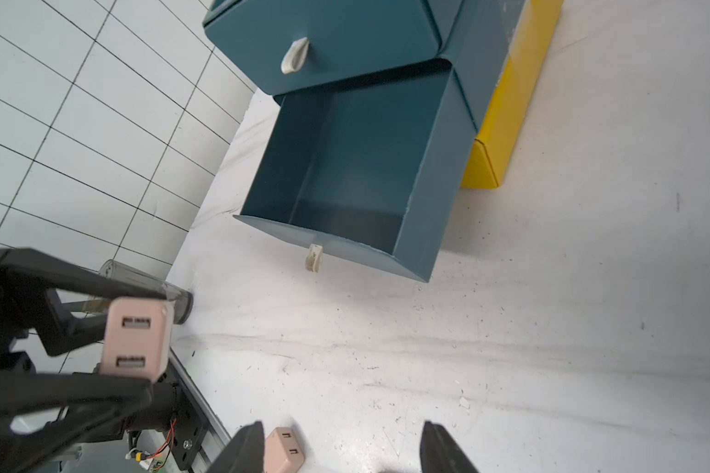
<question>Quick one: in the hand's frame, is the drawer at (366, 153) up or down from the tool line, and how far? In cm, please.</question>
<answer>It's 4.7 cm up.</answer>
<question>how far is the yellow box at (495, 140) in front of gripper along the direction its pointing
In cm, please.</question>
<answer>21.7 cm in the pointing direction.</answer>
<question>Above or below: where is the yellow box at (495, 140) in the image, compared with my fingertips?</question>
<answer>The yellow box at (495, 140) appears above the fingertips in the image.</answer>
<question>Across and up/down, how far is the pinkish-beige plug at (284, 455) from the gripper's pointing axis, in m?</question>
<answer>Shift 0.060 m left and 0.212 m down.</answer>
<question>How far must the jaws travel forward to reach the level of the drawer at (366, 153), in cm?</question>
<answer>23.6 cm forward.</answer>
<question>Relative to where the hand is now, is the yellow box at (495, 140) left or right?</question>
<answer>Right, no doubt.</answer>
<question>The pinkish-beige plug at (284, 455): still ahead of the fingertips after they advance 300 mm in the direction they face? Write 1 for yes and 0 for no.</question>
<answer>0</answer>
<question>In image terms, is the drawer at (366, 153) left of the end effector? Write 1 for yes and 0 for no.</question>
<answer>0</answer>
